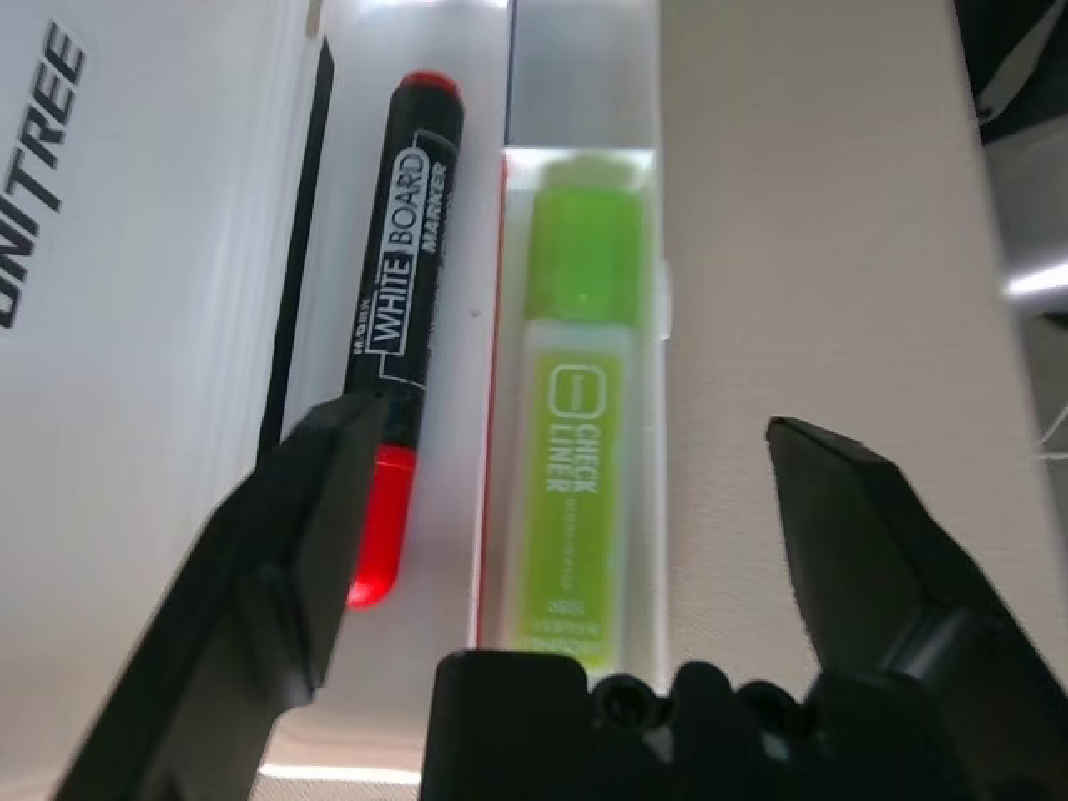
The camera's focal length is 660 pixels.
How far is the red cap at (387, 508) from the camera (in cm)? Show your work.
Actual span ≈ 3.3 cm
Edge pixels: (368, 606), (400, 446)
Span in pixels = √((400 − 368)² + (606 − 446)²) = 163 px
Distance from the camera = focal length × actual span ÷ span in pixels = 660 × 3.3 ÷ 163 = 13.4 cm
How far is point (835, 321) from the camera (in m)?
0.155
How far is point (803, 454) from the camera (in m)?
0.106
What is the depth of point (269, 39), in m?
0.158
